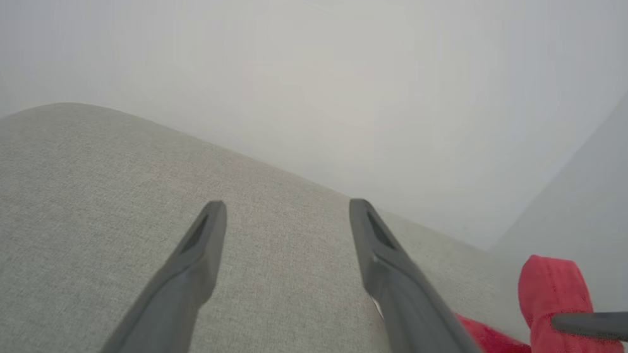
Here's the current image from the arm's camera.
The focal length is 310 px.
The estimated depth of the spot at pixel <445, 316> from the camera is 68 mm.
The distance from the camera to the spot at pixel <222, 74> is 607 mm.
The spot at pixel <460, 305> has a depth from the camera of 366 mm.
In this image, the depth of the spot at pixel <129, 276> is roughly 228 mm.
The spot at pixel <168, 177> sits 347 mm from the camera.
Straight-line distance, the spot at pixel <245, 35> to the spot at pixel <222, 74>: 91 mm.
